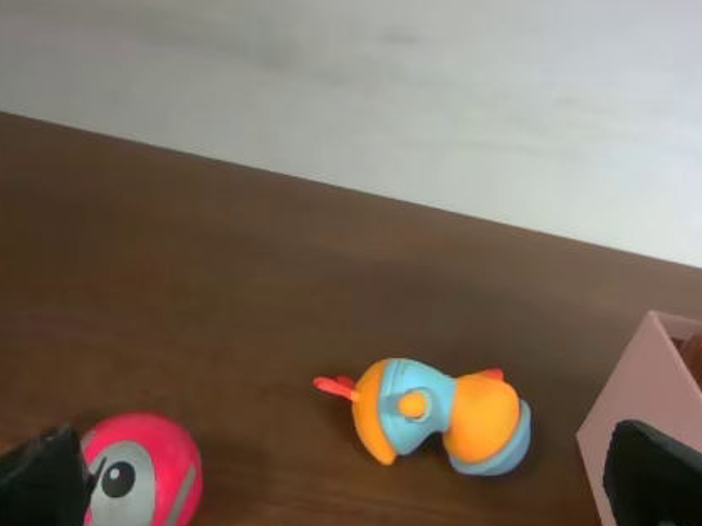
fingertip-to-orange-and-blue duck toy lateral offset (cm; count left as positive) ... -3.1
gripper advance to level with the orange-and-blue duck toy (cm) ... 15.0
